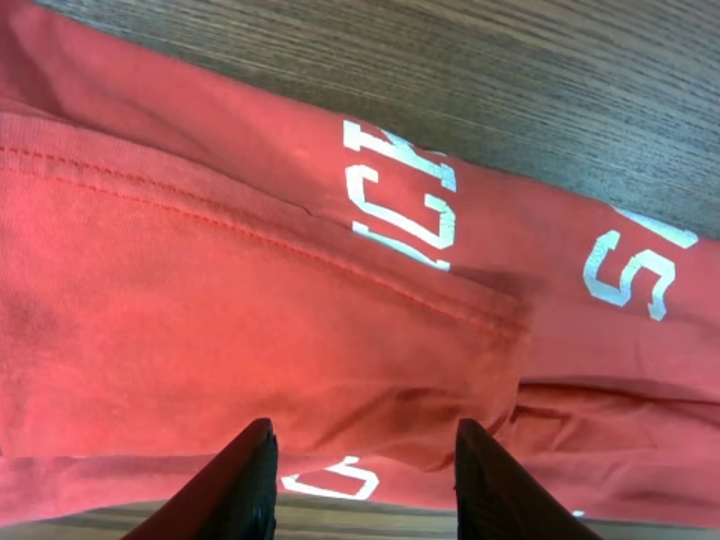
Please say whether the red garment at x=170, y=237 lies to the right of the robot's hand. Write 1 for yes and 0 for no.
Answer: 0
The red garment at x=170, y=237 — how far ahead of the fingertips along the approach axis?
Answer: 3 inches
